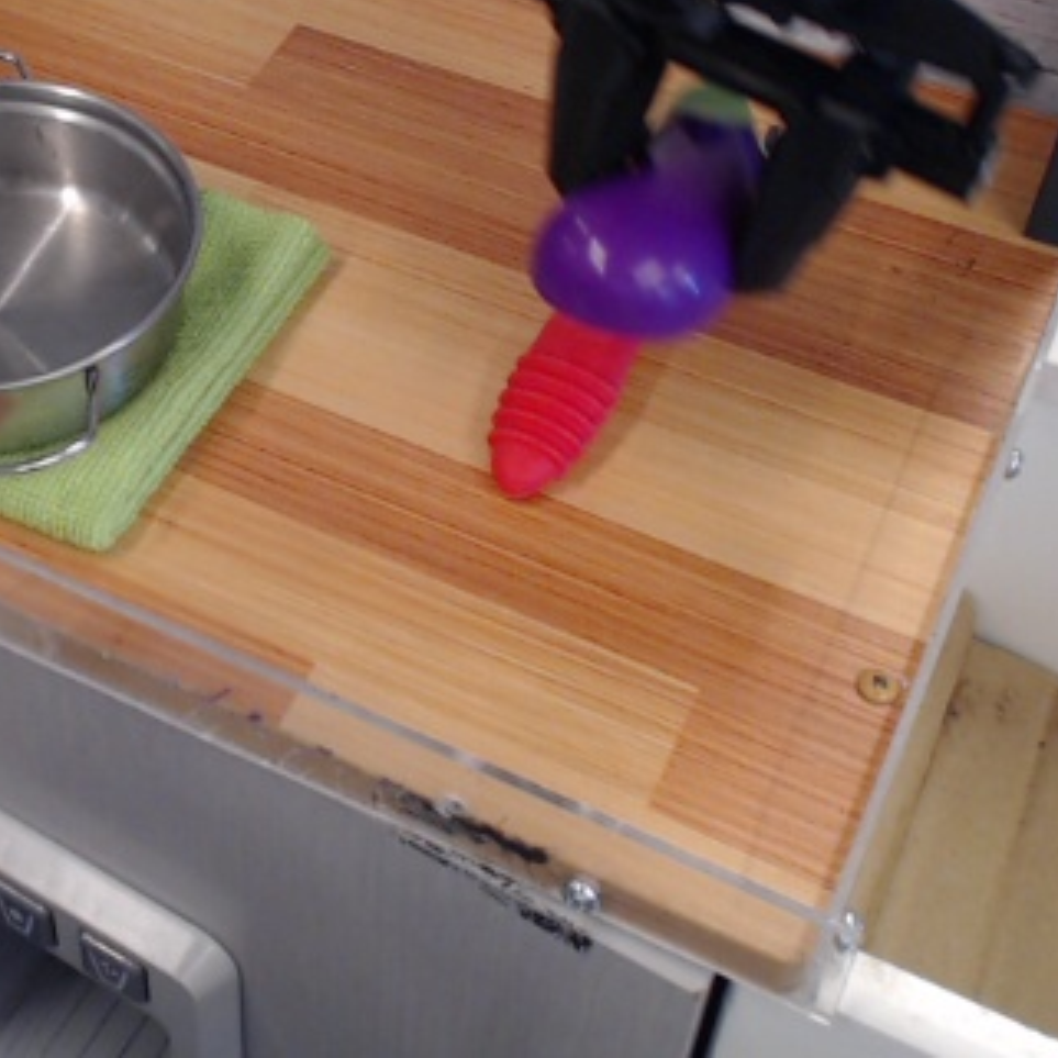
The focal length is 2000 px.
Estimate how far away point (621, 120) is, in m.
0.412
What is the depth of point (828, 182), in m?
0.377
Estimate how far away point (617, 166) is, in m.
0.427
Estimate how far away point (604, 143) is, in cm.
41.0
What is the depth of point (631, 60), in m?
0.397
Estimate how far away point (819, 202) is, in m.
0.380
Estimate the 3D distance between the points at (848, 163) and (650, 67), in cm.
5.3
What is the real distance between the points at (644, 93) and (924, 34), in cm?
6.7
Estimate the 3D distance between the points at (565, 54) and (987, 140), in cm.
8.1
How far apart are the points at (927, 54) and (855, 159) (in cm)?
2.4
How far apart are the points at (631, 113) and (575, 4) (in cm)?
3.4
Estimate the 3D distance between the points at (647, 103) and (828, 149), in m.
0.056
